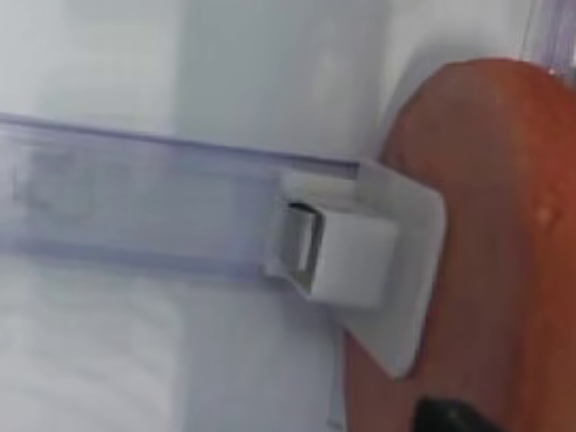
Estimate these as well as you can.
Prompt: How far into the scene is the surface at [5, 102], counting from the camera (cm)?
Response: 23.9

Prompt: Is the surface at [342, 81] less than 14 cm out from the lens? True or false?
Response: False.

Prompt: Any idea how far the surface at [342, 81] is from the surface at [282, 128] (cm)?
Response: 1.8

Prompt: Is the surface at [15, 136] at less than 10 cm from the camera? True or false?
Response: False.

